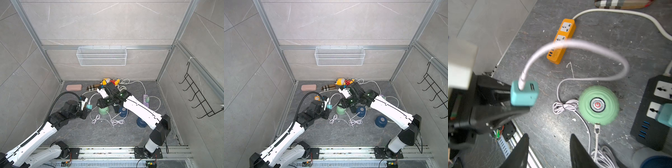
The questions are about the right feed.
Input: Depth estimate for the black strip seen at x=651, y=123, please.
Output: 240 mm
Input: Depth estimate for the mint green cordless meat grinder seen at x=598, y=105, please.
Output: 205 mm
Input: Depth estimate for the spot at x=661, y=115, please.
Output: 223 mm
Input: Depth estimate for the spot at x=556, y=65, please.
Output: 380 mm
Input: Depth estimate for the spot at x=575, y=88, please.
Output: 340 mm
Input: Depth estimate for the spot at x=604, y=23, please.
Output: 344 mm
